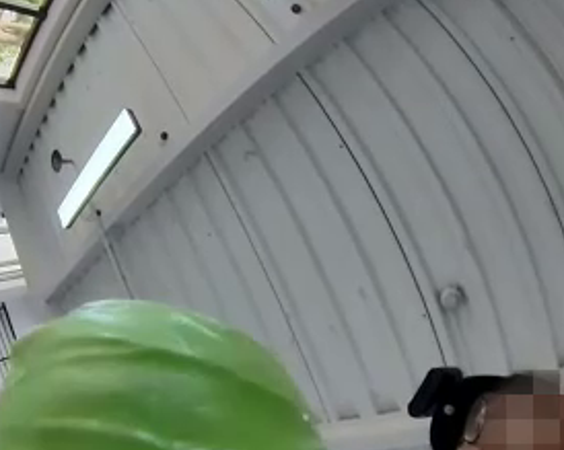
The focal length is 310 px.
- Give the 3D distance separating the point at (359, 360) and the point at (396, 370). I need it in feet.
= 0.7
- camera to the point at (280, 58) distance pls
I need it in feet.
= 5.1
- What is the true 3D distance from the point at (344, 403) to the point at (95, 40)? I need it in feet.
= 11.5
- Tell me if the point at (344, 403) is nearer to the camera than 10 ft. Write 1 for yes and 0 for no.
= 1
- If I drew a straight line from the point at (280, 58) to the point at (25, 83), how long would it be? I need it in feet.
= 9.3
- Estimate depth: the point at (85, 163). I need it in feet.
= 8.3
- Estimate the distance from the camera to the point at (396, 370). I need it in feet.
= 5.1
